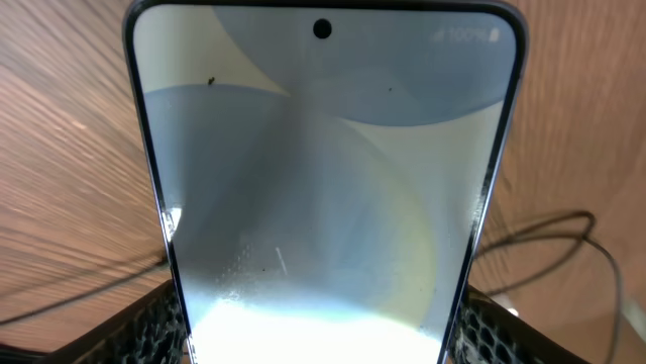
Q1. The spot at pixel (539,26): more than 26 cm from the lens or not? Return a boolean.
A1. false

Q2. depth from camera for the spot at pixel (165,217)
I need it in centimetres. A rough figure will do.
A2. 8 cm

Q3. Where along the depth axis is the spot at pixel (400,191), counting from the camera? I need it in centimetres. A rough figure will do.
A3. 7 cm

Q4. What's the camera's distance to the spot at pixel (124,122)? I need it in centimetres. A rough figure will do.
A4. 15 cm

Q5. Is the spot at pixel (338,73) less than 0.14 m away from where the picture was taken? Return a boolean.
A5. true

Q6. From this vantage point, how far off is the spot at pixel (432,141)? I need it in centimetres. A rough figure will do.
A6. 7 cm

